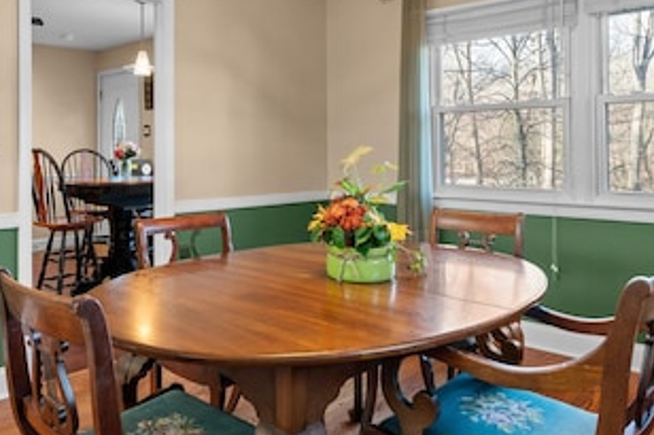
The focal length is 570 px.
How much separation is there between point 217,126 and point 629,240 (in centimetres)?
244

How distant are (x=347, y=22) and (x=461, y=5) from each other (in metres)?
0.92

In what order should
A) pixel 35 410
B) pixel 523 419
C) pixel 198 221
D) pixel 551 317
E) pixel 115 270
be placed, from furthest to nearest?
1. pixel 115 270
2. pixel 198 221
3. pixel 551 317
4. pixel 523 419
5. pixel 35 410

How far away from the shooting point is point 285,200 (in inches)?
164

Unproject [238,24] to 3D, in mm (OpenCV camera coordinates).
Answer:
(-608, -1310, 3668)

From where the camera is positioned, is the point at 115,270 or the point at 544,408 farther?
the point at 115,270

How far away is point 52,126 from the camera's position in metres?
6.31

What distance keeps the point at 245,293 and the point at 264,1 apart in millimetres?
2791

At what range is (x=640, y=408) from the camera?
142cm

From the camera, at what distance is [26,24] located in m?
2.55

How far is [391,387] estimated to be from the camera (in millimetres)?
1486

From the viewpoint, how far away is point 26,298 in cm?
108

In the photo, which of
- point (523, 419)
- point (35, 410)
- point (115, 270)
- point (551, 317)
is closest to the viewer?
point (35, 410)

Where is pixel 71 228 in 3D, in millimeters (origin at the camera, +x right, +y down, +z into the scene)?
(-1942, 70, 4110)

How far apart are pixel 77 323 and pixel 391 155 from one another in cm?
329

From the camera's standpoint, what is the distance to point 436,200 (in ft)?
13.0

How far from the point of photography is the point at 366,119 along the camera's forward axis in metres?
4.23

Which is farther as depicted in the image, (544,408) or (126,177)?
(126,177)

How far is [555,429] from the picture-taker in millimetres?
1517

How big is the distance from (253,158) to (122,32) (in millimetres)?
3013

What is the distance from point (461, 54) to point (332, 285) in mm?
2583

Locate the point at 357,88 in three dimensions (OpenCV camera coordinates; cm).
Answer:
(20, -99, 426)
